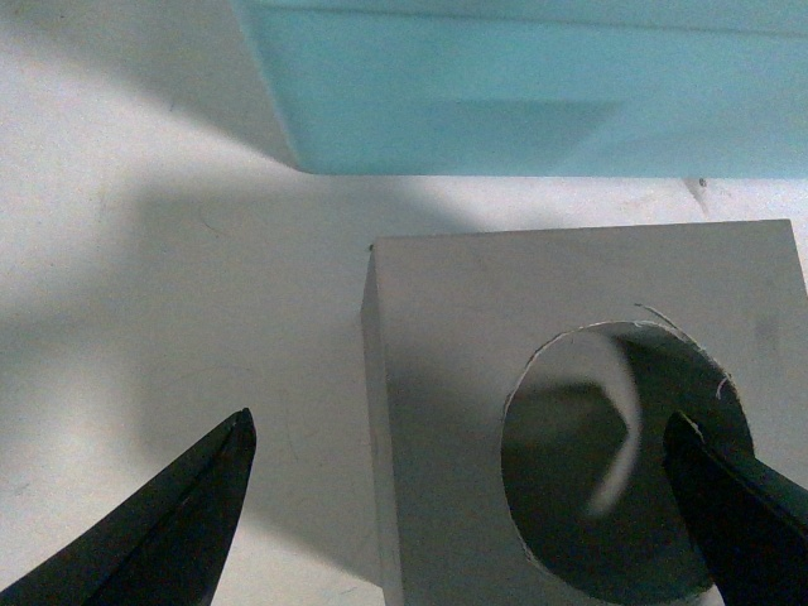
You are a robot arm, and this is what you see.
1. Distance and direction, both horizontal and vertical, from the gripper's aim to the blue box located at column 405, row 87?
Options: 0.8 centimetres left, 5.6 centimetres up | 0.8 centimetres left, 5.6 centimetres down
0.8 centimetres left, 5.6 centimetres up
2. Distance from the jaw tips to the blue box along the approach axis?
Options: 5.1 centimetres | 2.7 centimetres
5.1 centimetres
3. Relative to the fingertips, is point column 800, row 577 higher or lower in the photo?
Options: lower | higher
lower
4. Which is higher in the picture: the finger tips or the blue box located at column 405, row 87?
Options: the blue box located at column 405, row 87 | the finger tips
the blue box located at column 405, row 87
